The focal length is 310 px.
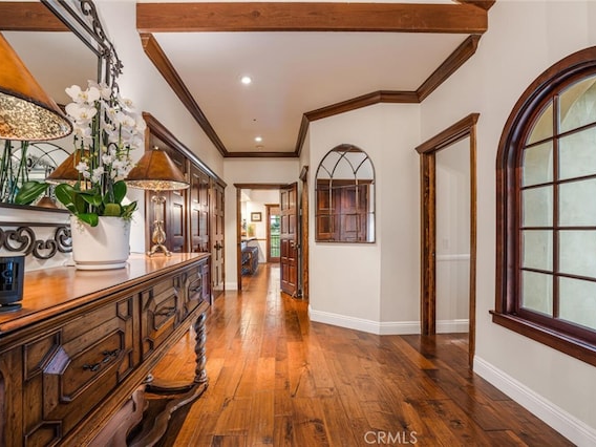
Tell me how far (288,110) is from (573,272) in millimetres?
3238

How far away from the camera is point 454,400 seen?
2191 mm

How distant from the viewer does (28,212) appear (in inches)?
48.1

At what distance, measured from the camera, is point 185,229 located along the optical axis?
3.44 m

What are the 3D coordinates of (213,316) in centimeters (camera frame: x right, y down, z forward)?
(-114, 125, 417)

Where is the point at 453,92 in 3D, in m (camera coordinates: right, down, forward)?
(1.42, -1.20, 2.95)

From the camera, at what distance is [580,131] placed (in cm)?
186

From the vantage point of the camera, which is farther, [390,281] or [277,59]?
[390,281]

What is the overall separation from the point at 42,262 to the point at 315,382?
194cm

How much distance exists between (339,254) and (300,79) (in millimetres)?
2030

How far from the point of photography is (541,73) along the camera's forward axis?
2.00m

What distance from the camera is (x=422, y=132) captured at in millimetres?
3551

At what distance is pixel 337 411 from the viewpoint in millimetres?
2019

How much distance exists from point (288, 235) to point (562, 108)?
14.2 ft

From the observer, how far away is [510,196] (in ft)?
7.50

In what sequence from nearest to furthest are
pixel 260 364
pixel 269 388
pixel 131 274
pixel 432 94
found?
pixel 131 274 → pixel 269 388 → pixel 260 364 → pixel 432 94

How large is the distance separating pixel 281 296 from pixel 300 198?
175 cm

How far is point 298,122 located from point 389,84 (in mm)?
1460

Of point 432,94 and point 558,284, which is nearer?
point 558,284

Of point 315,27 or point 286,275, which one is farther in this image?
point 286,275

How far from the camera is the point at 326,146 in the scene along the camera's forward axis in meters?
4.05

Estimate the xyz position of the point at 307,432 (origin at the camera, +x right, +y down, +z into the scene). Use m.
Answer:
(0.05, 1.20, 1.80)

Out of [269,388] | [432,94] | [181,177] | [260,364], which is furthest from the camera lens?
[432,94]
